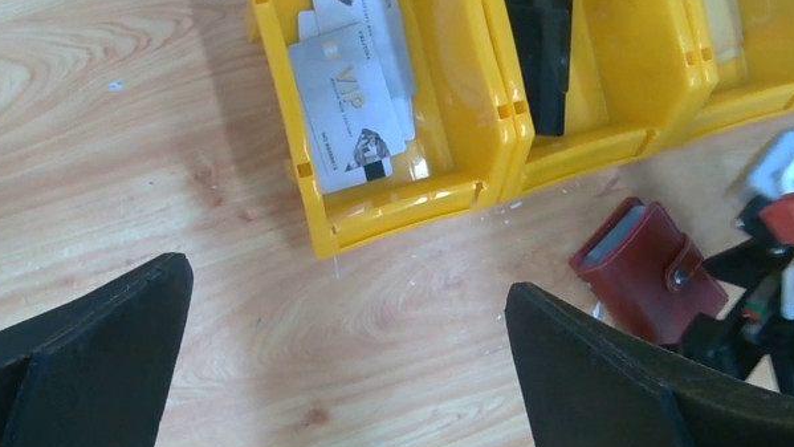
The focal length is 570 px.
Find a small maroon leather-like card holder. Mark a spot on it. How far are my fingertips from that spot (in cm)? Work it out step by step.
Where the fingertips would meet: at (338, 284), depth ≈ 14.9 cm
Small maroon leather-like card holder: at (638, 263), depth ≈ 38.7 cm
Forward = object depth - fingertip depth = 38.7 - 14.9 = 23.8 cm
Right of the fingertips ≈ 20.2 cm
Down from the fingertips ≈ 1.6 cm
Total distance = √(forward² + right² + down²) = √(23.8² + 20.2² + 1.6²) = 31.3 cm
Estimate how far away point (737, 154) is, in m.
0.425
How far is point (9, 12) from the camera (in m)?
0.331
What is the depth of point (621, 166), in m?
0.409
